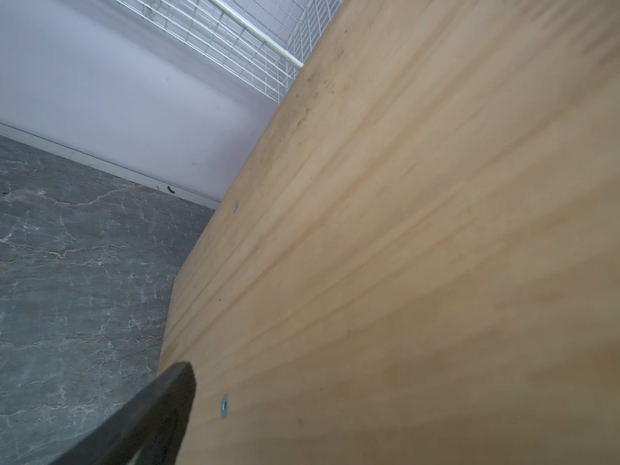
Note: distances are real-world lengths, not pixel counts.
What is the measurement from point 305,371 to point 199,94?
1.206 feet

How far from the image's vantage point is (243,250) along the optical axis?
0.572 feet

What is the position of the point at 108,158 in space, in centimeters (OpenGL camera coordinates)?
(-30.4, 10.5, -40.3)

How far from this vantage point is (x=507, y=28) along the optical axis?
6.3 cm

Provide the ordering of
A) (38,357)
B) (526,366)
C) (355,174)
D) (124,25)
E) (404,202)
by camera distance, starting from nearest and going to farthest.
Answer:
(526,366)
(404,202)
(355,174)
(38,357)
(124,25)

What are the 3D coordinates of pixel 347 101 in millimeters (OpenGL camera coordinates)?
(17, 55, -116)

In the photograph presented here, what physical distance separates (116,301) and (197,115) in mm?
247

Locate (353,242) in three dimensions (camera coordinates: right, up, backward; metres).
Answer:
(0.015, -0.003, -0.088)

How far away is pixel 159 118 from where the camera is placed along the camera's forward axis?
1.207ft

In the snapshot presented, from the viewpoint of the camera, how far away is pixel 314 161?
126mm

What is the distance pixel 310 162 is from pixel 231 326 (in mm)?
102

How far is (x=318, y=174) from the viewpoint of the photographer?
11.8 centimetres

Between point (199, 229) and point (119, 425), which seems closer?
point (119, 425)

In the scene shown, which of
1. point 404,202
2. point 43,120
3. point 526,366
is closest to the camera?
point 526,366

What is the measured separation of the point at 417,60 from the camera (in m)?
0.086

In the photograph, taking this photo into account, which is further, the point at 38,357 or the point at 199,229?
the point at 199,229

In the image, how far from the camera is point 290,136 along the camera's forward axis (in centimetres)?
16.1

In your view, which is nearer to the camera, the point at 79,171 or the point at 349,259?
the point at 349,259

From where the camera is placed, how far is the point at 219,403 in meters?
0.142

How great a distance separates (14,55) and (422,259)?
46.1 cm

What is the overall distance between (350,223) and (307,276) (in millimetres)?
29

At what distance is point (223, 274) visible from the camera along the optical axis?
0.199m
